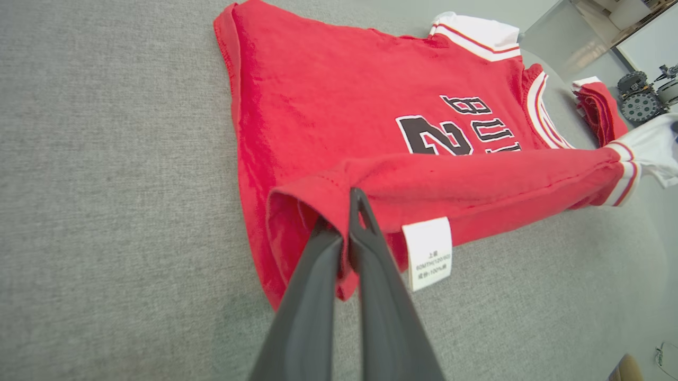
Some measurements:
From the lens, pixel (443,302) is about 6.8 in away.
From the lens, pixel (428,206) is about 5.5 in away.
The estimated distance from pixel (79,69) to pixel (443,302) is 10.6 in.
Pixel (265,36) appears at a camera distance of 7.9 in.
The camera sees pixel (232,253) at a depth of 5.3 in.
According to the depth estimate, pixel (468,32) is 12.2 in from the camera.
